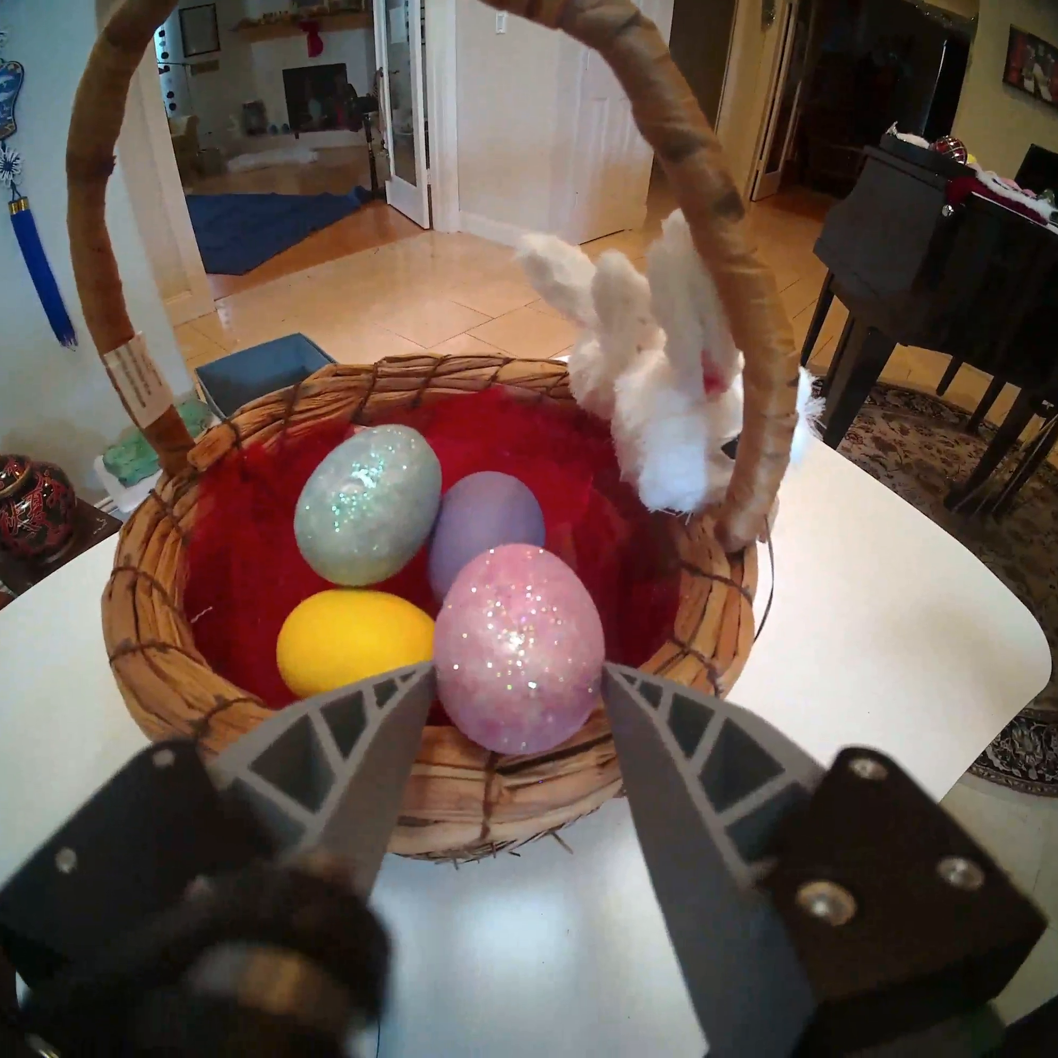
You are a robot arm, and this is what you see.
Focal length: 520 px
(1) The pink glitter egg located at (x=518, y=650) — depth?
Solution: 12 cm, roughly.
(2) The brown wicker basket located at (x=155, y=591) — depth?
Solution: 16 cm, roughly.
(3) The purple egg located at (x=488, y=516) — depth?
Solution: 17 cm, roughly.
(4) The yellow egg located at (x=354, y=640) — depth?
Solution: 15 cm, roughly.
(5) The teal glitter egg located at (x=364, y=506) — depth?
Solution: 15 cm, roughly.
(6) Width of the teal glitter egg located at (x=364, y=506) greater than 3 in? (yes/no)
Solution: no
